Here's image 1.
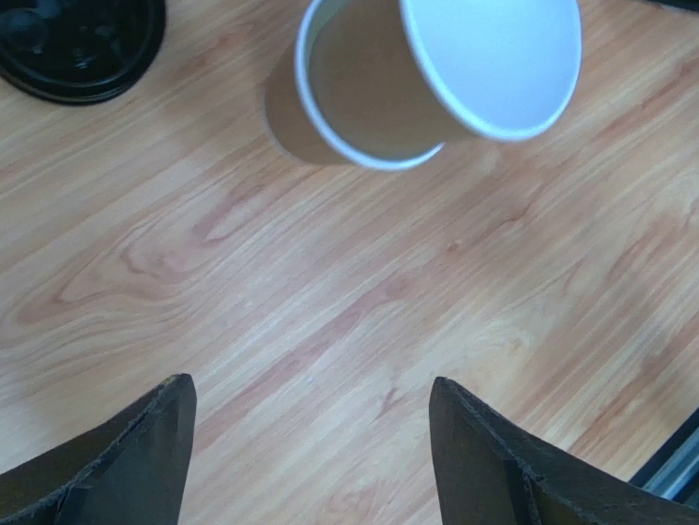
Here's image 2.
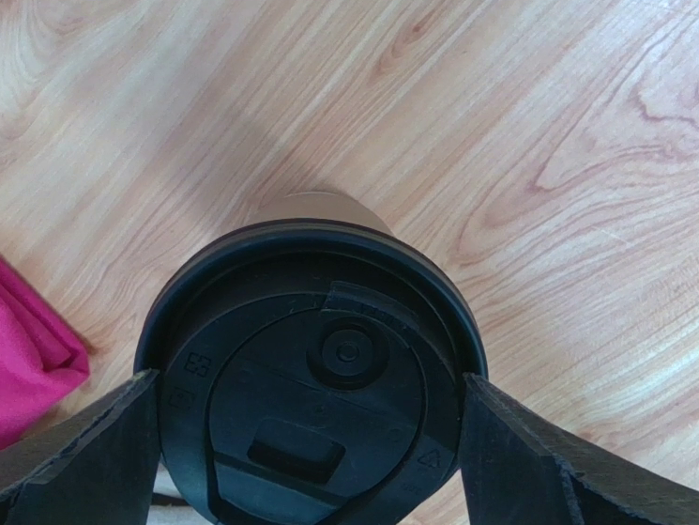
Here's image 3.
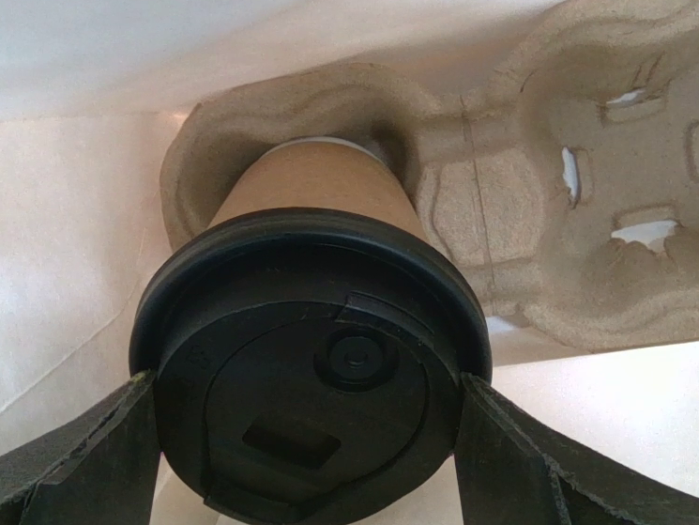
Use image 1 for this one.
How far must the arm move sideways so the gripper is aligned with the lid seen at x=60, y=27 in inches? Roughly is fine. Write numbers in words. Five inches left.
